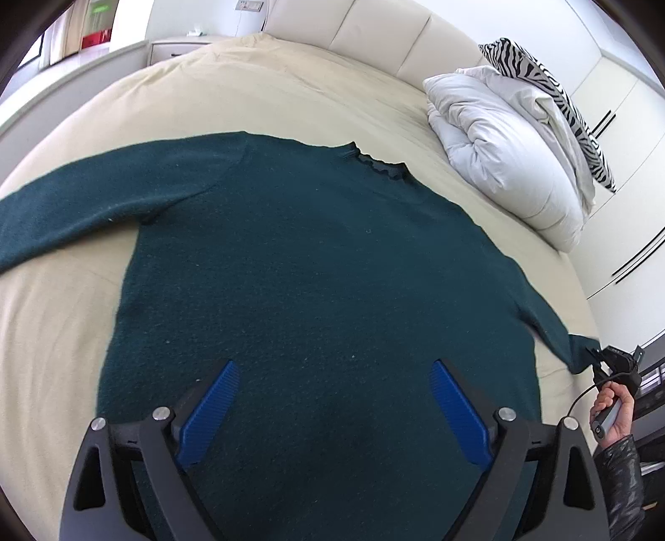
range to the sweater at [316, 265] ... 19 cm
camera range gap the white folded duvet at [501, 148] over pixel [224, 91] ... 9 cm
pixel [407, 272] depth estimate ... 22 cm
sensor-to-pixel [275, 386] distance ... 13 cm
